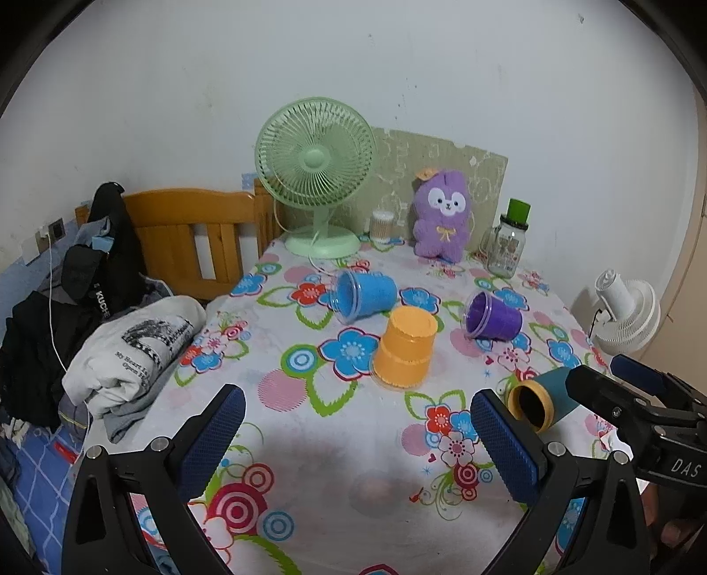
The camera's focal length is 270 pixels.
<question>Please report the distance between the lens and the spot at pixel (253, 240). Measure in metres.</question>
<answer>0.719 metres</answer>
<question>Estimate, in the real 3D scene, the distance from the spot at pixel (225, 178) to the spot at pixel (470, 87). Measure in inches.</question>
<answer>26.7 inches</answer>
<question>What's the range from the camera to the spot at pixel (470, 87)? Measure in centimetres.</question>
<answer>44.9 centimetres</answer>
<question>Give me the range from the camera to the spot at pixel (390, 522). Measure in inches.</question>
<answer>7.0 inches</answer>
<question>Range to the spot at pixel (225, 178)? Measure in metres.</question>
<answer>0.618 metres</answer>
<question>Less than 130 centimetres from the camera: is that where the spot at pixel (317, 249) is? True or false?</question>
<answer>True</answer>
